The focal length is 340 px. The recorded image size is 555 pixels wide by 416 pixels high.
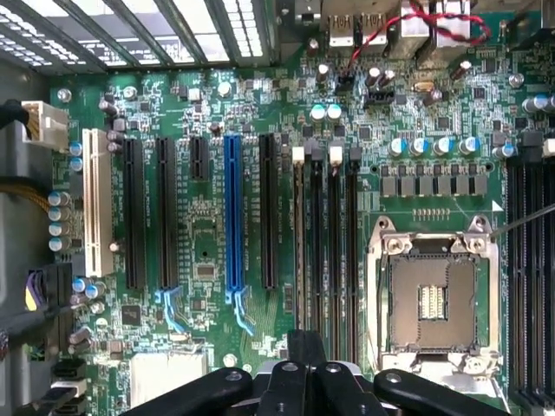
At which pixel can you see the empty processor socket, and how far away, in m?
(431, 299), 0.201 m

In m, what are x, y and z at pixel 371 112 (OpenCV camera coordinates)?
(0.056, -0.059, 0.202)

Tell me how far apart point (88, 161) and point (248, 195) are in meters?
0.094

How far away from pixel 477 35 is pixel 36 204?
27.7cm

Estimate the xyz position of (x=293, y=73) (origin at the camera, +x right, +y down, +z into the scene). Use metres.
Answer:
(0.010, -0.083, 0.204)

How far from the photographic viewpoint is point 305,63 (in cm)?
20.4

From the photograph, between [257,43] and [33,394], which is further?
[33,394]

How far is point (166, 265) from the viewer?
0.204m

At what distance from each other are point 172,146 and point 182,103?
28 mm

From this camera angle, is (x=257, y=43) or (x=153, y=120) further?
(x=153, y=120)

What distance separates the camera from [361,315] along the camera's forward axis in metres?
0.203

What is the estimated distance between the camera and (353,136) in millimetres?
203

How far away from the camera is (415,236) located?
0.197m

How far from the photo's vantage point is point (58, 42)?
0.172 metres

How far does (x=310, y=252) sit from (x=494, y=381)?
0.125 metres

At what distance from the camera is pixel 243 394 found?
8.8 cm

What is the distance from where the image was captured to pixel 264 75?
0.205m
